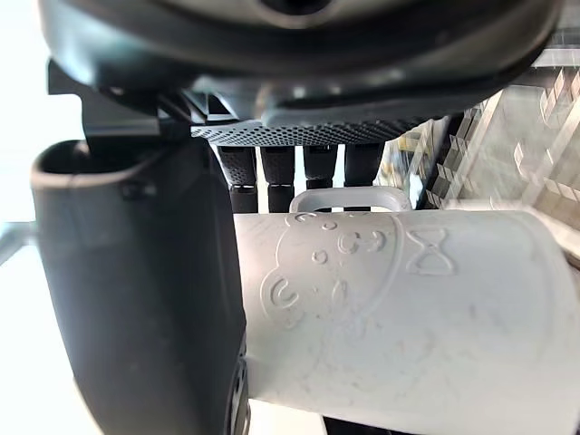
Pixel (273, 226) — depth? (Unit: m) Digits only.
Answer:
0.098
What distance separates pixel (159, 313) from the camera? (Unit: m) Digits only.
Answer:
0.047
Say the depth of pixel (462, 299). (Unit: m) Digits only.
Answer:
0.075
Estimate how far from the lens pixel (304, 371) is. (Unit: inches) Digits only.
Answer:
2.9
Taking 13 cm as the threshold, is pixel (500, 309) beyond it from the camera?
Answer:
No.
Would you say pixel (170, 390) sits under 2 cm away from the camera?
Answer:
No.
